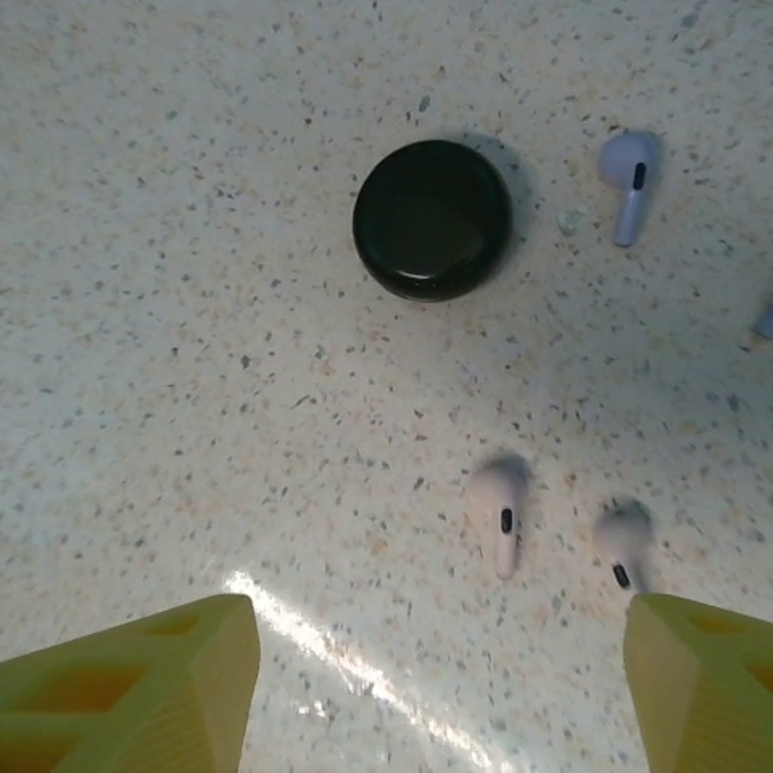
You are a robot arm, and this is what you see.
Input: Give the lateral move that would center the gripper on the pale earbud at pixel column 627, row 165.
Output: 5.6 centimetres right
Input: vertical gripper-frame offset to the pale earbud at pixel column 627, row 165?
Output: 5.1 centimetres up
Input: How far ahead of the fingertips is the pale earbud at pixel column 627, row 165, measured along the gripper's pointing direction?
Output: 12.8 centimetres
